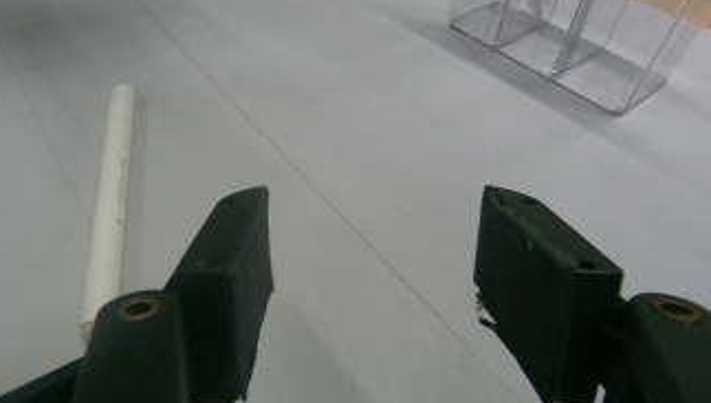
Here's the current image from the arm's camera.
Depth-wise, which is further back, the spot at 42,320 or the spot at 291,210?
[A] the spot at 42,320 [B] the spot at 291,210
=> B
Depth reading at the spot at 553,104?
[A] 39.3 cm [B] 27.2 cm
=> B
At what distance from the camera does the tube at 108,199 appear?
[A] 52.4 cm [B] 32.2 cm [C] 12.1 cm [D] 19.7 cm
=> D
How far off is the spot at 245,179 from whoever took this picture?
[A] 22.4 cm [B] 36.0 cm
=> A
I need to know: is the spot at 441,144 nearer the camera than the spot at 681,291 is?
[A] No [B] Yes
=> A
